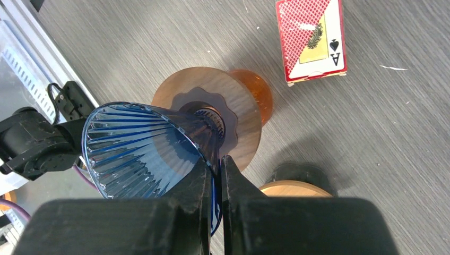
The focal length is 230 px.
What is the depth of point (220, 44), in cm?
31.0
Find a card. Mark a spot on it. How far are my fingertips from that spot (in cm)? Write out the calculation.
Where the fingertips would meet: at (217, 158), depth ≈ 14.9 cm
Card: at (310, 18), depth ≈ 24.8 cm
Ahead = object depth − fingertip depth = 24.8 − 14.9 = 9.9 cm
Right of the fingertips ≈ 9.9 cm
Down from the fingertips ≈ -14.0 cm
Total distance = √(ahead² + right² + down²) = √(9.9² + 9.9² + (-14.0)²) = 19.8 cm
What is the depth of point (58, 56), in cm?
41.5
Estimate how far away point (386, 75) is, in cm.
25.4
